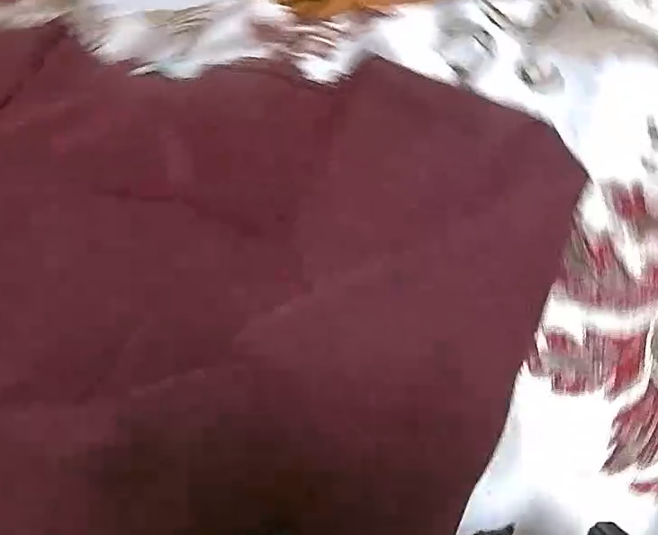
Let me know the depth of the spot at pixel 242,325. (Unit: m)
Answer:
Looks like 0.217m.
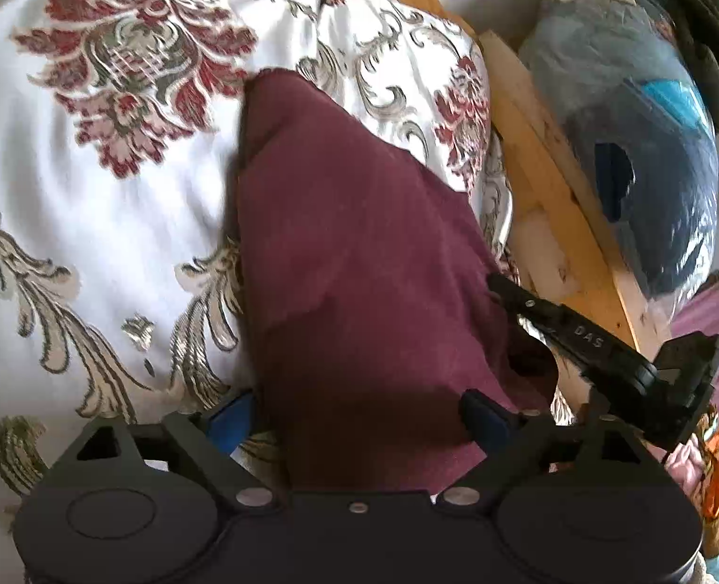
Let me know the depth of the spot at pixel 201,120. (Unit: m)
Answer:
Looks like 0.175m.
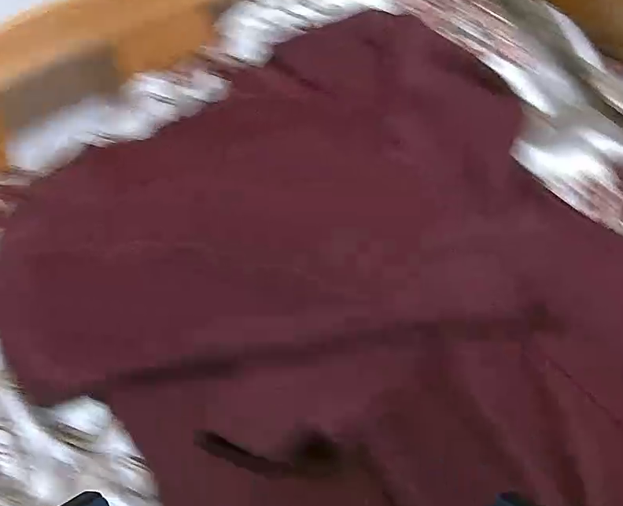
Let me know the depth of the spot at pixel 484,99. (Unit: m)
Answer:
Looks like 0.472m.
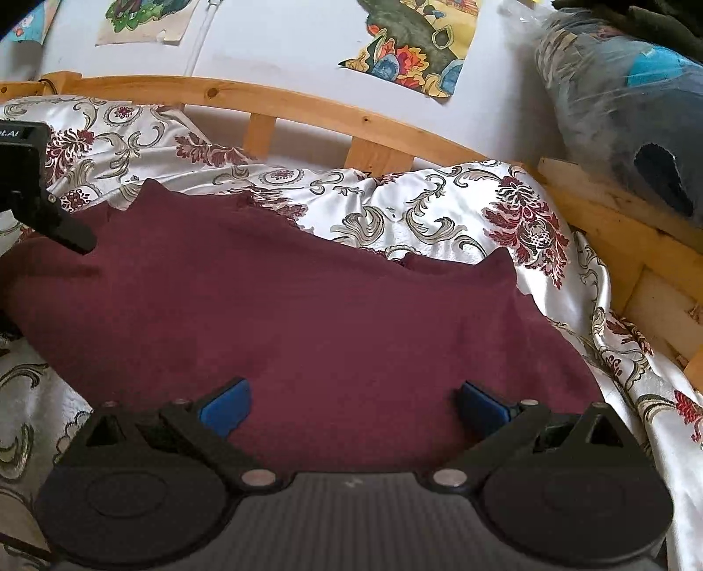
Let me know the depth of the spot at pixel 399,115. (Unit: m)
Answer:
Looks like 0.568m.
